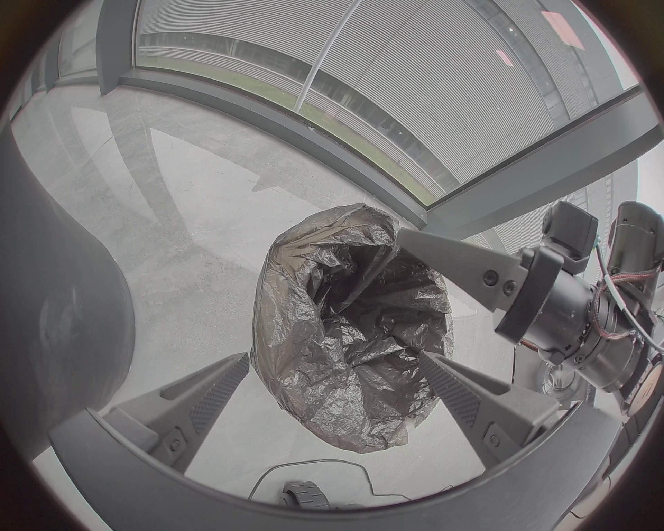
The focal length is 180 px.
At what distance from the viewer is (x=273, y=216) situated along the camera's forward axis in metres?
0.387

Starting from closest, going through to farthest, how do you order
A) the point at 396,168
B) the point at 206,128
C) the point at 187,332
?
the point at 187,332 < the point at 206,128 < the point at 396,168

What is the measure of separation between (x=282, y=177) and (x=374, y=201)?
0.303 m

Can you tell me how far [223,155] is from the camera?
35.9 cm

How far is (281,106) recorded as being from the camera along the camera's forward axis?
0.425m

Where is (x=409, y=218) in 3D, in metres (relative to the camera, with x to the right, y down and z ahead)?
(0.278, -0.175, 0.612)

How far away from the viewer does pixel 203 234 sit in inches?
11.97

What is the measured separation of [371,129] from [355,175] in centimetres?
15.4

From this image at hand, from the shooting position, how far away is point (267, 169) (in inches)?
16.12

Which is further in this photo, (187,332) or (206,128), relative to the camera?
(206,128)

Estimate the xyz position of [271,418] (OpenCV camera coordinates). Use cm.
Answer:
(-12.3, 30.0, 27.3)

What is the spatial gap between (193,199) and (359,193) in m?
0.458

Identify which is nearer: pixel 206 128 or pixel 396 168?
pixel 206 128

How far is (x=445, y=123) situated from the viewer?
0.361 metres

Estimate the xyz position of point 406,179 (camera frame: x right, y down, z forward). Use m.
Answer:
(0.257, -0.306, 0.569)

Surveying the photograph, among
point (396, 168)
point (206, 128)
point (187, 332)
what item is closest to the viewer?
point (187, 332)

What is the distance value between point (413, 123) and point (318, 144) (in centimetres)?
28.6

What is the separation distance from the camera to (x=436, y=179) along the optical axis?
0.532 metres

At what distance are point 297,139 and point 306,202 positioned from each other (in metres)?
0.212

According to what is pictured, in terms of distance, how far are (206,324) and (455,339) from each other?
83.0 cm

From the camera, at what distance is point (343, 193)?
50.9cm

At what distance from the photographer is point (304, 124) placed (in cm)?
45.8
